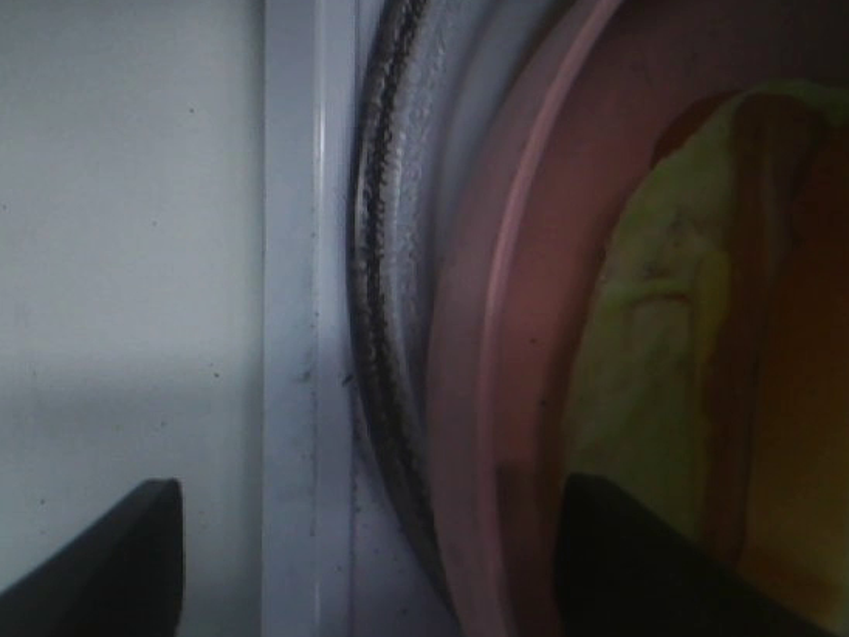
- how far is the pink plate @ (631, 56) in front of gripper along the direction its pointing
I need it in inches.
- Around 2.9 inches to go.
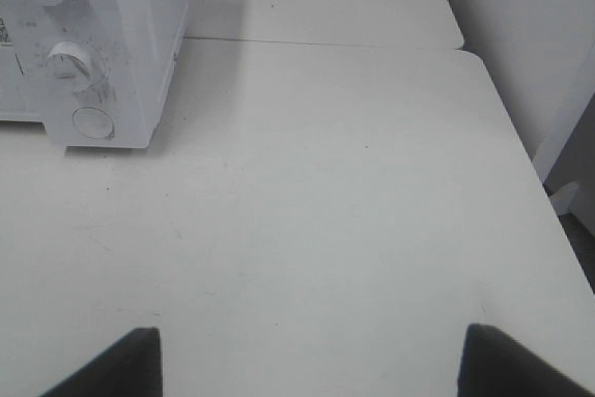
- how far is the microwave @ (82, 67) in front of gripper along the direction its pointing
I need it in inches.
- Around 13.9 inches to go.
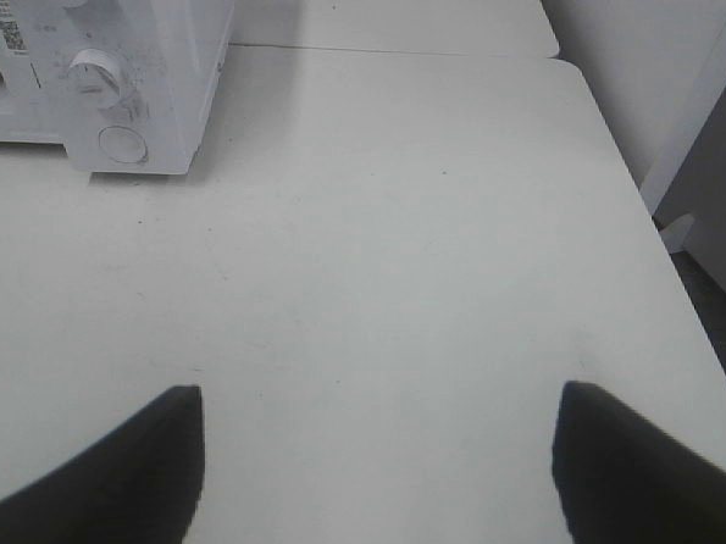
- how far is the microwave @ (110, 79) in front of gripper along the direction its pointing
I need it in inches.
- Around 13.9 inches to go.
